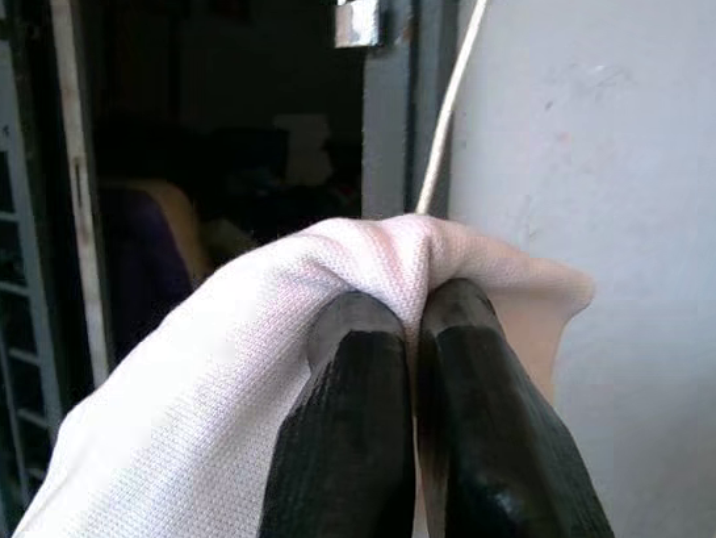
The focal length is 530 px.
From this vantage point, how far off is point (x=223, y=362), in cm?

Roughly 8.8 cm.

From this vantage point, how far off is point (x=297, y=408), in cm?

Roughly 6.6 cm.

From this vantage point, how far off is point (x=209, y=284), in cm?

Roughly 9.9 cm.

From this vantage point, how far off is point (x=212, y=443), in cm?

Roughly 8.4 cm.

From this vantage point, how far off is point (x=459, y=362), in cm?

Roughly 6.8 cm.

